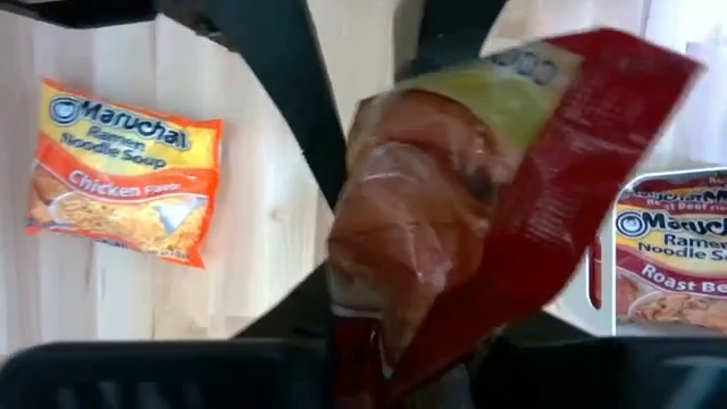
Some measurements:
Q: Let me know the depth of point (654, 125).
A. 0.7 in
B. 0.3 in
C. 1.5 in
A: C
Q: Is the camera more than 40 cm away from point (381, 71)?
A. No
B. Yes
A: A
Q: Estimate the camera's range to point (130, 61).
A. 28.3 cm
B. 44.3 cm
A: A
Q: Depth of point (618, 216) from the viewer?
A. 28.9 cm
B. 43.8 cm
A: A
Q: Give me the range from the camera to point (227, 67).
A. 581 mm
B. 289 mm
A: B
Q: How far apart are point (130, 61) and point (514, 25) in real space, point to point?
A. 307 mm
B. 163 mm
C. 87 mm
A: A
